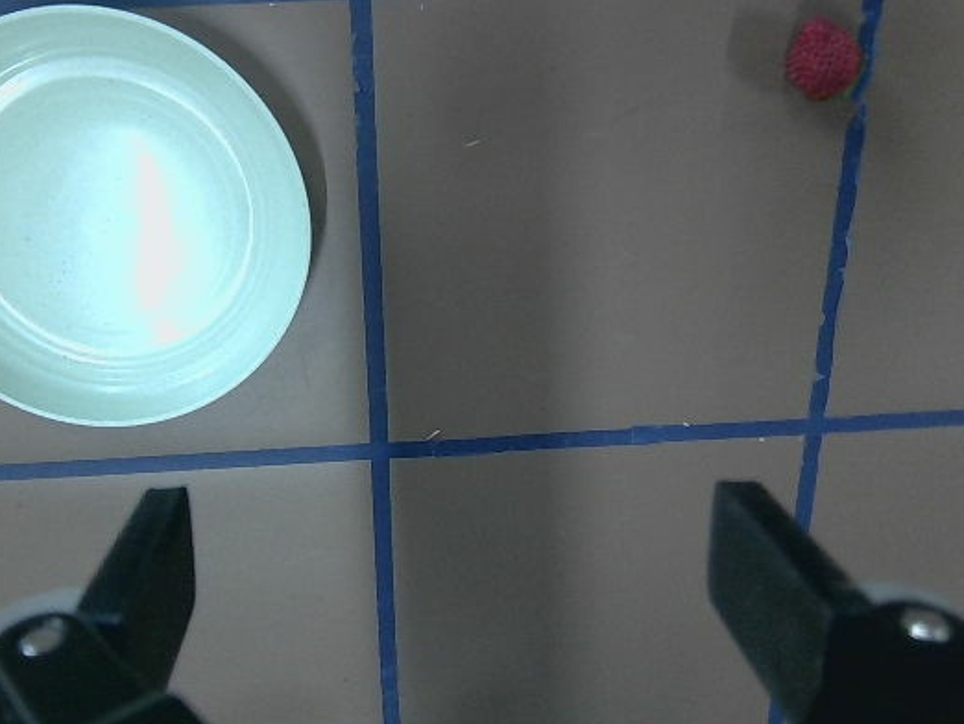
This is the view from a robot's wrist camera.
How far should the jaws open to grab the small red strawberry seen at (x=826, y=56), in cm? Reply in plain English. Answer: Width-wise, the small red strawberry seen at (x=826, y=56) comes in at 3.2 centimetres.
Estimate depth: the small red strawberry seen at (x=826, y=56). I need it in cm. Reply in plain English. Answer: The distance from the camera to the small red strawberry seen at (x=826, y=56) is 38.5 centimetres.
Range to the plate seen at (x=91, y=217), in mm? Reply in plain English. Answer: The camera sees the plate seen at (x=91, y=217) at a depth of 418 millimetres.
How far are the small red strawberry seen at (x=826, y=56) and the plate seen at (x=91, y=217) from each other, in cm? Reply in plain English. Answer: The small red strawberry seen at (x=826, y=56) and the plate seen at (x=91, y=217) sit about 34.8 centimetres from each other.
